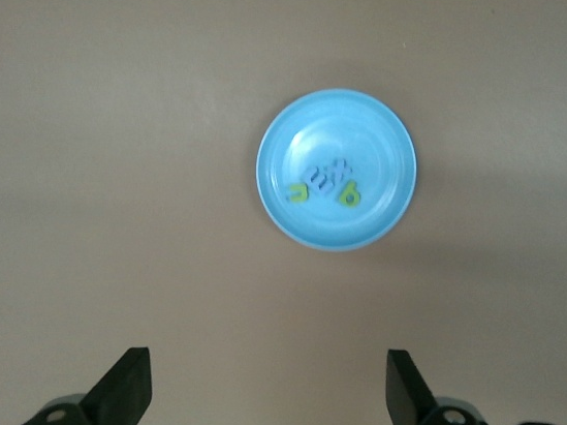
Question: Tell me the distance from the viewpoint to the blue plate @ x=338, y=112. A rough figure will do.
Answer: Roughly 0.50 m from the viewpoint.

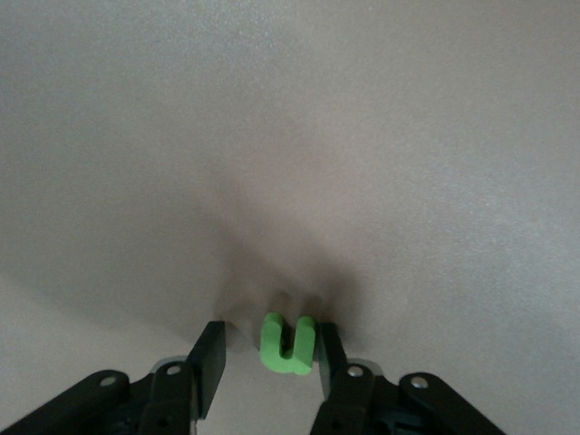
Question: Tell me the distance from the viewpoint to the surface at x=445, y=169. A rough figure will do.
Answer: Roughly 0.13 m from the viewpoint.

